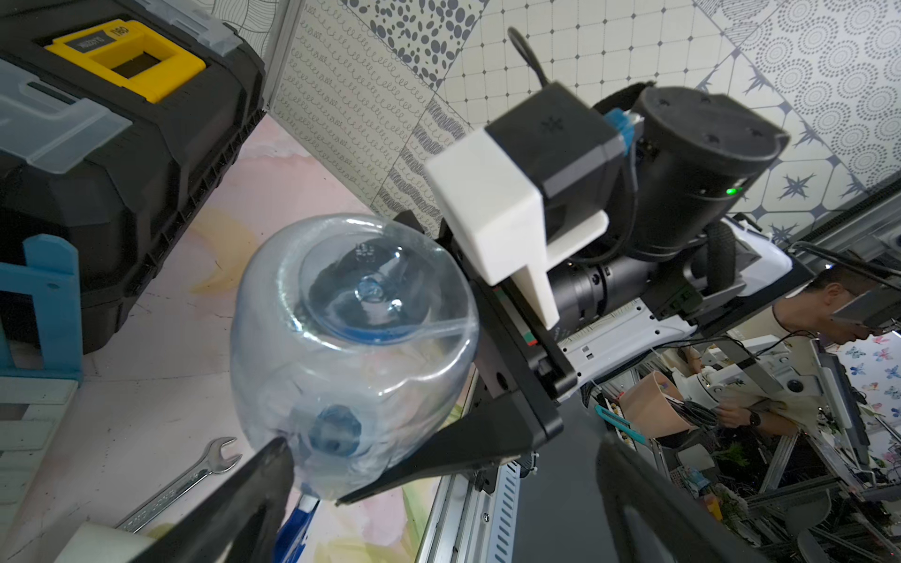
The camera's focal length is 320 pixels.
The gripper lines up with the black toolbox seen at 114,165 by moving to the left.
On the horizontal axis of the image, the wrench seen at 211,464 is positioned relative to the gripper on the left.
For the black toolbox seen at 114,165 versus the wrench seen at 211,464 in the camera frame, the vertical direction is up.
